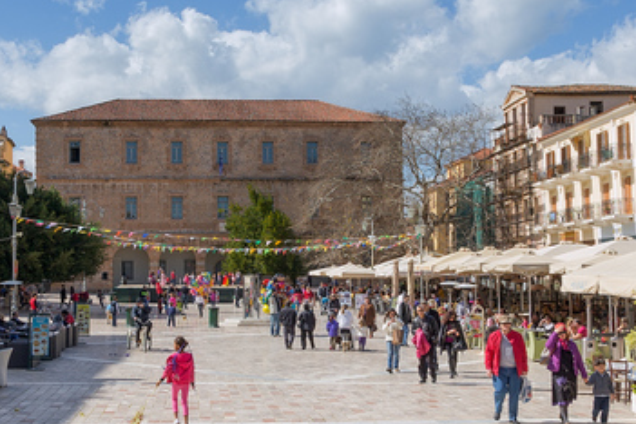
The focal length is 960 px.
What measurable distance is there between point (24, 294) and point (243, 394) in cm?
3165

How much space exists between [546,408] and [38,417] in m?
7.10

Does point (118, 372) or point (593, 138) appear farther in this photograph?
point (593, 138)

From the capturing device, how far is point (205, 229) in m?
68.3

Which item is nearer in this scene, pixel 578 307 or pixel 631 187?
pixel 578 307

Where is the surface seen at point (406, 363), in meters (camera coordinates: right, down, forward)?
(2.00, 3.41, 21.61)

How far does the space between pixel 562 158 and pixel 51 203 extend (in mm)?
25465

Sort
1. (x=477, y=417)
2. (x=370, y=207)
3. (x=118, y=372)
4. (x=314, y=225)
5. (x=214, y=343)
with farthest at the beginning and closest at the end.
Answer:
(x=314, y=225)
(x=370, y=207)
(x=214, y=343)
(x=118, y=372)
(x=477, y=417)

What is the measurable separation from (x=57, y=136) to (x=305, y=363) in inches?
2011

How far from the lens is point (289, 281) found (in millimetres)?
56261

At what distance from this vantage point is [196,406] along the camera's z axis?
1382 centimetres

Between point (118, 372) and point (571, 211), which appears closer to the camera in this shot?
point (118, 372)

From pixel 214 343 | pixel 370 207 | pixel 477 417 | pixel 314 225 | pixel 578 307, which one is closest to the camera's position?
pixel 477 417

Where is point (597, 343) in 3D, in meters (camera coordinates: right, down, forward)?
(4.99, 2.35, 17.22)

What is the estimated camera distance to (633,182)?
1591 inches

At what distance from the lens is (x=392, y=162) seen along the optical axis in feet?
151

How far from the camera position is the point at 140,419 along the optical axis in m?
12.2

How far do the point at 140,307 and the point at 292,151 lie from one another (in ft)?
148

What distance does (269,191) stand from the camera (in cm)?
6933

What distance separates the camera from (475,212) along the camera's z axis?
5252 centimetres

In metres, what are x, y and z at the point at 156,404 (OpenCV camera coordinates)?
(-2.34, 2.80, 13.89)

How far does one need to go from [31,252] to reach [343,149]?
30.1 metres

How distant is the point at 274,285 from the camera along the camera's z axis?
137ft
